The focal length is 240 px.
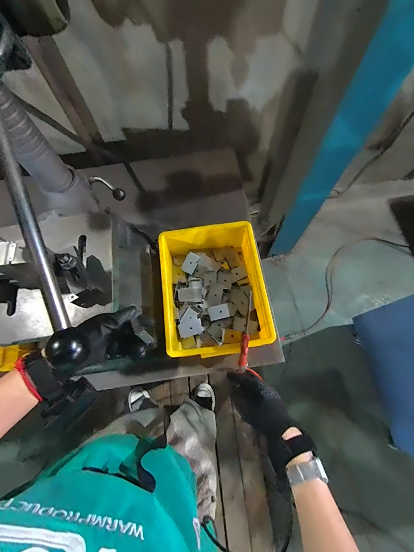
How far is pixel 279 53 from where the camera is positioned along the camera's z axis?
92.0 centimetres

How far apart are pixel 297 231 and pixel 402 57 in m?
0.732

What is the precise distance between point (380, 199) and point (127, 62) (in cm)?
164.5

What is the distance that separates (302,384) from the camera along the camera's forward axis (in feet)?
4.700

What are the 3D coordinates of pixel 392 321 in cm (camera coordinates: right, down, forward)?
(82.7, 20.1, 108.3)

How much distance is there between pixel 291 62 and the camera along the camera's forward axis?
3.075ft

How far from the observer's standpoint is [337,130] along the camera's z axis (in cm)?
73.9

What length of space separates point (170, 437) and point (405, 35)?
40.45 inches

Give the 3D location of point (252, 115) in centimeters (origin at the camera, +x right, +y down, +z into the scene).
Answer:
(21.1, -74.8, 113.4)

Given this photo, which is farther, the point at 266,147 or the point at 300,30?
the point at 266,147

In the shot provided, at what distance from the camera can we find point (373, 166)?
1663 mm

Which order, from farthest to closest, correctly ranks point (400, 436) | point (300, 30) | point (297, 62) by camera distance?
point (400, 436) → point (297, 62) → point (300, 30)

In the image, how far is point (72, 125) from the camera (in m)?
1.013

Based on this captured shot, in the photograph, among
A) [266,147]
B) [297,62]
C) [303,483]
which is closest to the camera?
[303,483]

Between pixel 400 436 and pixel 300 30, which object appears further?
pixel 400 436

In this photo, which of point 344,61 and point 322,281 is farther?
point 322,281

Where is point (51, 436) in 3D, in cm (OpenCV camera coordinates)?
(-35.4, 36.6, 55.5)

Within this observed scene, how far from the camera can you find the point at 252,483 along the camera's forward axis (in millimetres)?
1070

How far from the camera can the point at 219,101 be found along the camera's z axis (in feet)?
3.573

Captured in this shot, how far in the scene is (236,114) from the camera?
1134mm

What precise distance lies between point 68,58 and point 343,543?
1402 mm

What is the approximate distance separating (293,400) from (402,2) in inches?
62.33

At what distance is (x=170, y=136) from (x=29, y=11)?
85.1 centimetres
